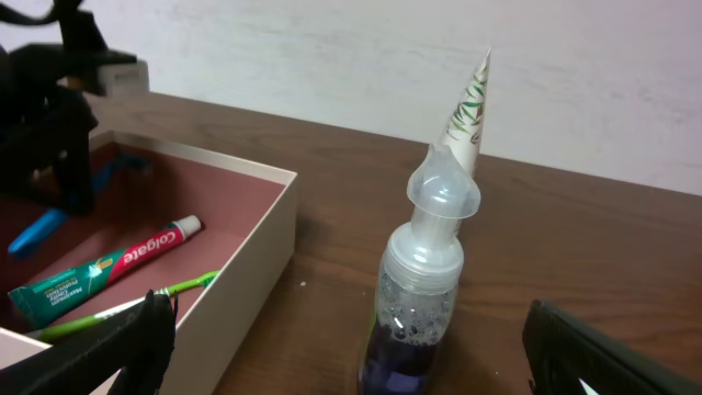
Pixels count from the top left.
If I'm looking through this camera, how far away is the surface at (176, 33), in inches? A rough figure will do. Approximately 23 inches.
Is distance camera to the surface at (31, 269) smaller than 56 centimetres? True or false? True
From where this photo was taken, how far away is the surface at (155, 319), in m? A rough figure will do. About 0.09 metres from the camera.
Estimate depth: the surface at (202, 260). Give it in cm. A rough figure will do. 33 centimetres, roughly.
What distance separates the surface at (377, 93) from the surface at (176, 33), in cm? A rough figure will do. Around 35 centimetres, point to point.
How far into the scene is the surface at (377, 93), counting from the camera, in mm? The depth is 570 millimetres.
